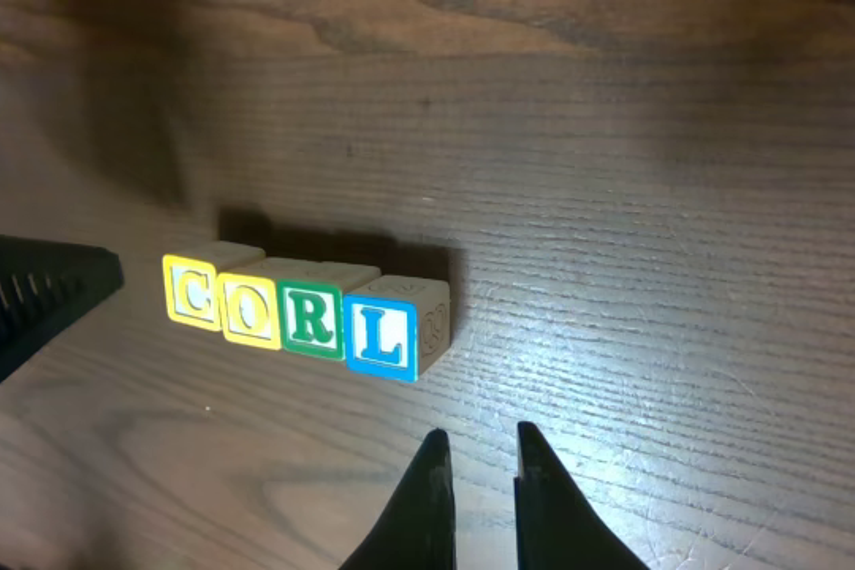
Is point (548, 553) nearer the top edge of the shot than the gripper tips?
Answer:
no
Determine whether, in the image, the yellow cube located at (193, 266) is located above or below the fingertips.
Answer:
above
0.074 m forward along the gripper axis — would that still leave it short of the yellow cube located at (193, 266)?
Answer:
yes
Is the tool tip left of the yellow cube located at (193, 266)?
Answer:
no
